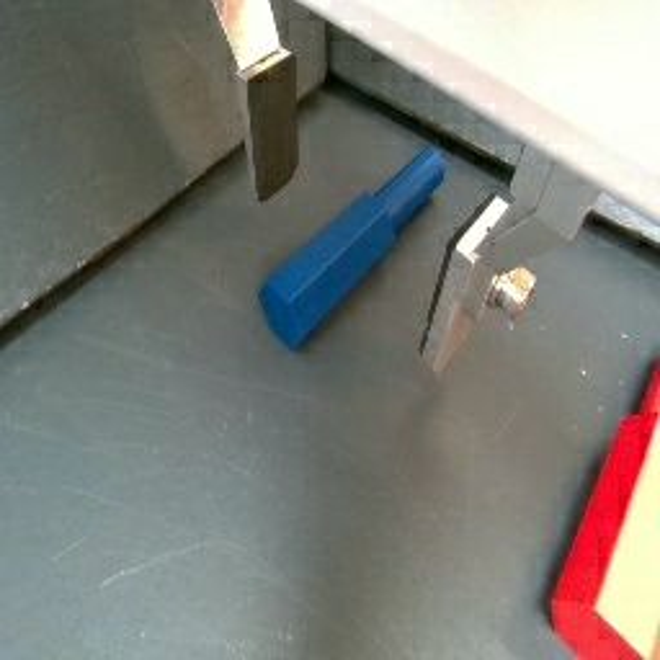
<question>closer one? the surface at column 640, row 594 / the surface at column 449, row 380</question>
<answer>The surface at column 640, row 594.</answer>
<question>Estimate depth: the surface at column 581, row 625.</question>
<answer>About 4 inches.</answer>
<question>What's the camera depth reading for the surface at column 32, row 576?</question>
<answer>About 4 inches.</answer>
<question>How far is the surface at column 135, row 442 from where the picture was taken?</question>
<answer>About 5 inches.</answer>
